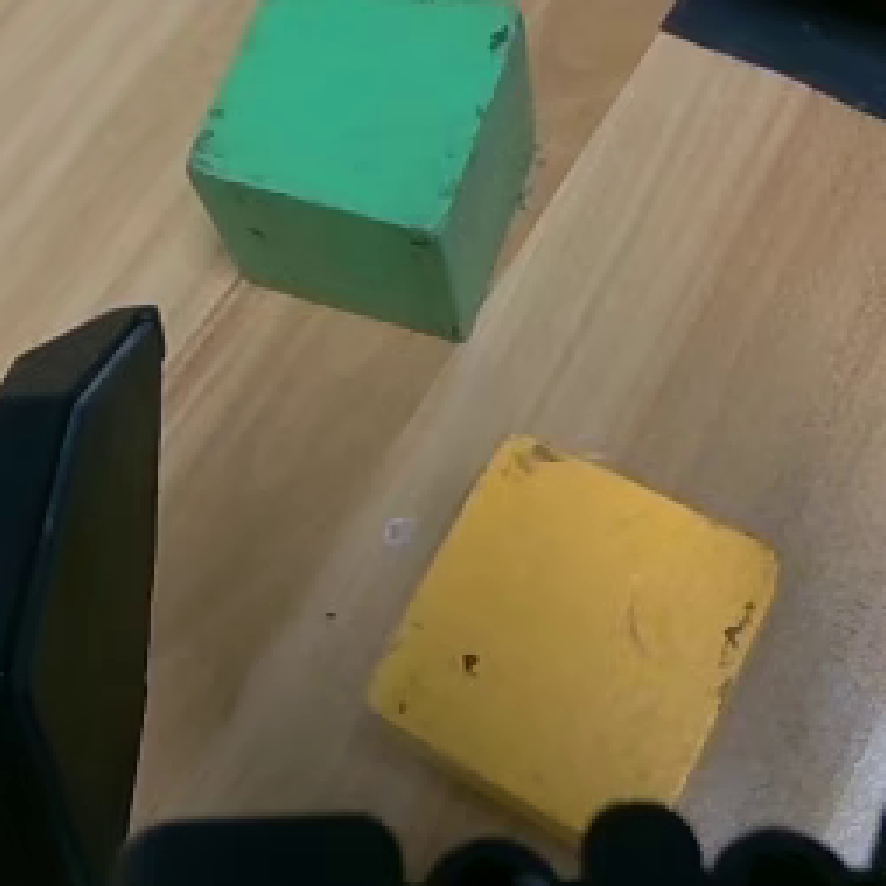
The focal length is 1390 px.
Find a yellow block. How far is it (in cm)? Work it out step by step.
Pixel: (583, 632)
Edge pixels: (496, 799), (651, 489)
Span in the image = √((651 − 496)² + (799 − 489)²) = 347 px
Physical span ≈ 4.2 cm
Depth = focal length × physical span ÷ span in the image = 1390 × 4.2 ÷ 347 = 16.8 cm
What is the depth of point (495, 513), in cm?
17.6
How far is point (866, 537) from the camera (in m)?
0.202
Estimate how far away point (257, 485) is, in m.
0.219
